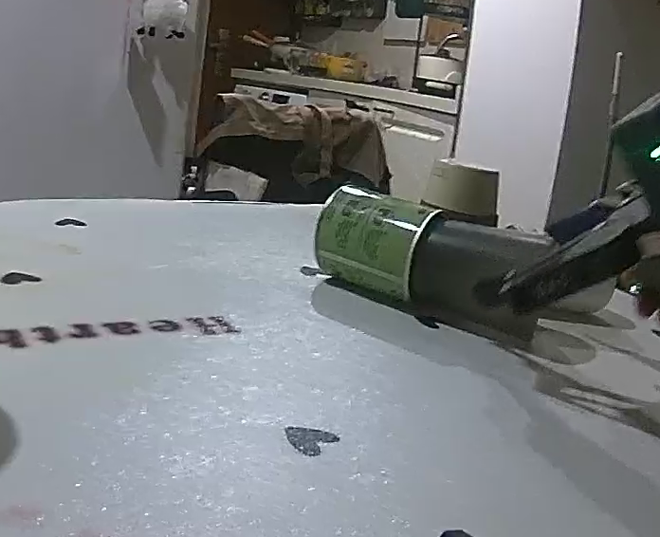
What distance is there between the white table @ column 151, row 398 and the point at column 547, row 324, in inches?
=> It's about 13.7 inches.
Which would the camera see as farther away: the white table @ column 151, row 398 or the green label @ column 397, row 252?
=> Looks like the green label.
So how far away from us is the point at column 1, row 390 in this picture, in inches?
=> Its depth is about 11.3 inches.
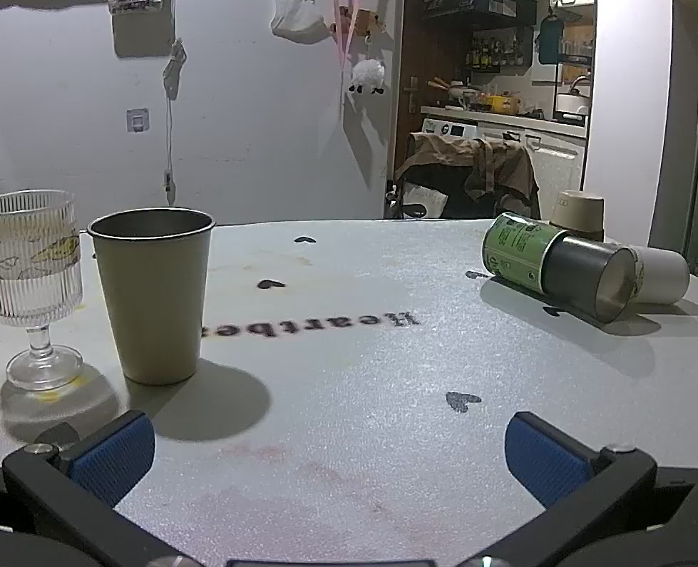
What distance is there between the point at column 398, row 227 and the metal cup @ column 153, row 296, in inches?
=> It's about 20.2 inches.
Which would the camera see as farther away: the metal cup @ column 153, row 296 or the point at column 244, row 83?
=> Looks like the point at column 244, row 83.
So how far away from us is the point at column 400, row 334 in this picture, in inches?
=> Its depth is about 16.9 inches.
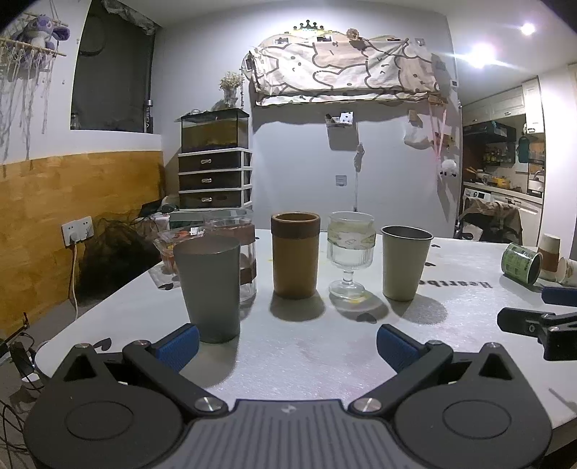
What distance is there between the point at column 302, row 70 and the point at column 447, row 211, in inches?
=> It's about 41.3 inches.
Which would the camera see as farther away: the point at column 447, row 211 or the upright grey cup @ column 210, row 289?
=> Looks like the point at column 447, row 211.
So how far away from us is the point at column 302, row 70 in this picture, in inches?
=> Its depth is about 43.1 inches.
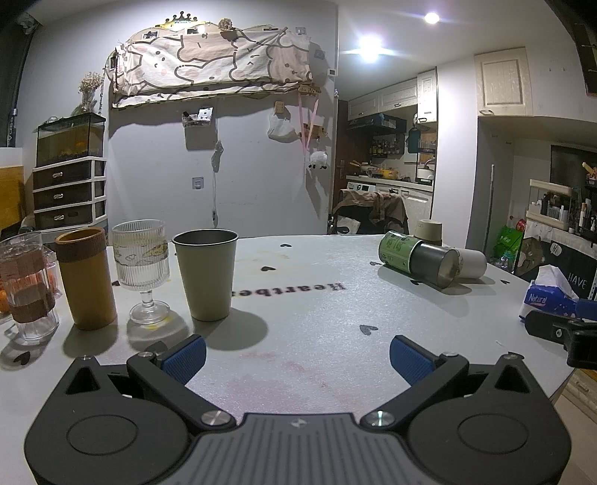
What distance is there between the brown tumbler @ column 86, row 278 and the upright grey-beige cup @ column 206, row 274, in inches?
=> It's about 6.1 inches.
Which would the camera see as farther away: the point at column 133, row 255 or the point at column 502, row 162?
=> Looks like the point at column 502, row 162.
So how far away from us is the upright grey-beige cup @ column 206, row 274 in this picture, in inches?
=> Its depth is about 12.0 inches.
